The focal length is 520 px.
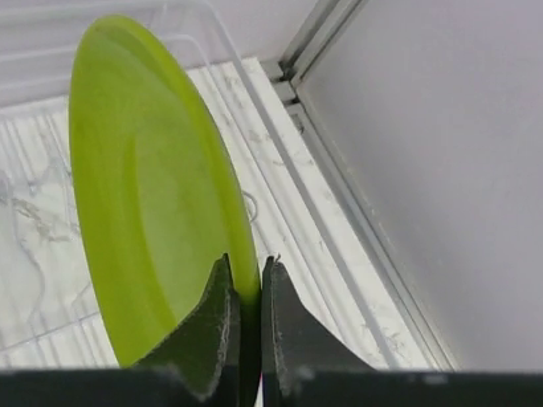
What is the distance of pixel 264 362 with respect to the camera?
0.079 m

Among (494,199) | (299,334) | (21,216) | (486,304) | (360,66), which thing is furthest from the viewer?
(360,66)

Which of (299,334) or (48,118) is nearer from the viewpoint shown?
(299,334)

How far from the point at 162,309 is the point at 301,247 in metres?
0.282

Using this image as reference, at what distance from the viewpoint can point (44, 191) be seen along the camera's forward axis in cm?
40.2

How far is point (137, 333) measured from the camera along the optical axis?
215 millimetres

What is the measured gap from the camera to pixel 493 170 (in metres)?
0.445

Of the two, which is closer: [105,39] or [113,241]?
[105,39]

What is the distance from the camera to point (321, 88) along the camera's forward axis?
583 mm

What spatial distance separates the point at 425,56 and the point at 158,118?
351 millimetres

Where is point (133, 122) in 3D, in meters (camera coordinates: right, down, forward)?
(-0.051, -0.030, 0.191)

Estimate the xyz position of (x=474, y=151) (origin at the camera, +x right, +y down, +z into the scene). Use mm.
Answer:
(177, -45, 454)

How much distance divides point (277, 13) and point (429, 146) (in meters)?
0.193

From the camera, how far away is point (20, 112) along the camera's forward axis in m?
0.420

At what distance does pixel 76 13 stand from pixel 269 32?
21.9 cm

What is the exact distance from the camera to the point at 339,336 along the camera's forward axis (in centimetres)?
45.9

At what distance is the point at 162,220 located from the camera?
7.75 inches

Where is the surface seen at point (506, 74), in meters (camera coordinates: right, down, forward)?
(0.185, -0.101, 0.410)

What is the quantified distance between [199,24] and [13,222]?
22.3cm

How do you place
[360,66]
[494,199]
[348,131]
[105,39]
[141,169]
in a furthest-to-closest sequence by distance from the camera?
[348,131], [360,66], [494,199], [141,169], [105,39]

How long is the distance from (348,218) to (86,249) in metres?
0.342

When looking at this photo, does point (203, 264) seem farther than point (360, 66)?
No

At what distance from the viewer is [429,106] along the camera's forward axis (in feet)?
1.564
